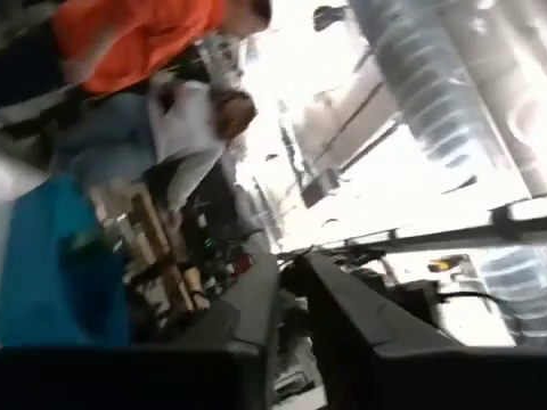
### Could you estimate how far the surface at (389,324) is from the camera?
0.06 m.

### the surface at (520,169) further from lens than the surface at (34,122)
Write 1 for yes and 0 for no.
1

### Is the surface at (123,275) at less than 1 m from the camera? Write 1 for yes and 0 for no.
1

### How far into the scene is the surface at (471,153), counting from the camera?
2.10 m.

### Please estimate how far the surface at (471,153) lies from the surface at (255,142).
2.11 m.

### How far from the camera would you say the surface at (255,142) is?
3.74 m.

